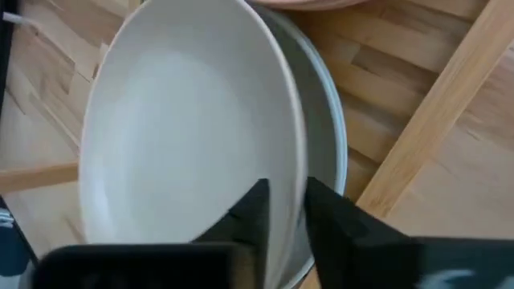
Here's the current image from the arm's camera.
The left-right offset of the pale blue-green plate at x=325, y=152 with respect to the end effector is 2.7cm right.
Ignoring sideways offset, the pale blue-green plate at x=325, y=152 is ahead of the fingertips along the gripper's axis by 4.8cm.
